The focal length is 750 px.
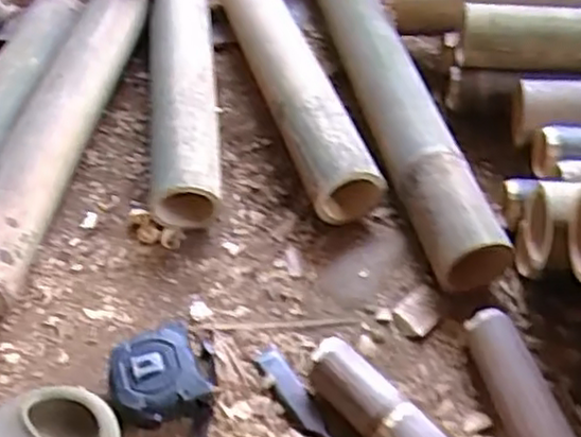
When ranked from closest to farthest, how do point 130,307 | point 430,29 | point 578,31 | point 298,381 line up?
point 298,381 < point 130,307 < point 578,31 < point 430,29

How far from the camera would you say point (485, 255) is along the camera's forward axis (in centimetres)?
71.2

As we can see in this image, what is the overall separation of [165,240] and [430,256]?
11.10 inches

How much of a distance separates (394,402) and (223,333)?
0.188 m

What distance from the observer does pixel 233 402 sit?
673mm

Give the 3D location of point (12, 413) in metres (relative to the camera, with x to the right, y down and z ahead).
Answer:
(-0.229, 0.160, 0.630)

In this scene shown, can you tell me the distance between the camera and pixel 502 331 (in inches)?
26.54

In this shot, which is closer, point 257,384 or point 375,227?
point 257,384

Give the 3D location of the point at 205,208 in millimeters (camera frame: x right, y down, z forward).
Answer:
(-90, -11, 796)

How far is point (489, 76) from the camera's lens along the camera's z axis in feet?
2.878

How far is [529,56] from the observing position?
840mm

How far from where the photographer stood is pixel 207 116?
85.6 cm

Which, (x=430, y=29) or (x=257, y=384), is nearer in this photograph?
(x=257, y=384)

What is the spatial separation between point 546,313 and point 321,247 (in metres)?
0.234

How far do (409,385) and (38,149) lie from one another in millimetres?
451

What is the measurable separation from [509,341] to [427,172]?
7.35 inches

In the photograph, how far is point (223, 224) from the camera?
0.826 metres

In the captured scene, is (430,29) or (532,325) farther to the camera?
(430,29)

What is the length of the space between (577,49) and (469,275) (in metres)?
0.300

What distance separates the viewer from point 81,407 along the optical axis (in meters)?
0.642

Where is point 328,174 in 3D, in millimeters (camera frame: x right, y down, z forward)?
(39, -46, 774)

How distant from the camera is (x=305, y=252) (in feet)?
2.573

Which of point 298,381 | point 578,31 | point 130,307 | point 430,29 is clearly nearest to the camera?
point 298,381
